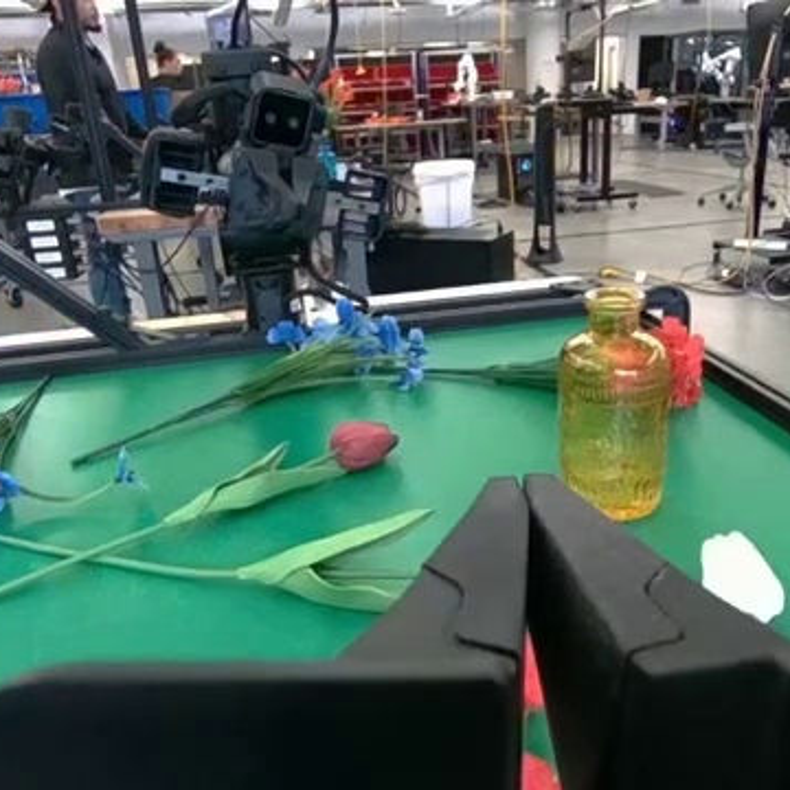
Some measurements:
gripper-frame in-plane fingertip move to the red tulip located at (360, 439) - Left by 2.4 inches, then down by 5.6 inches
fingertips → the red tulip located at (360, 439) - 14.8 inches
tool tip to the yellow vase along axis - 10.7 inches
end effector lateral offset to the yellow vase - Right by 3.4 inches
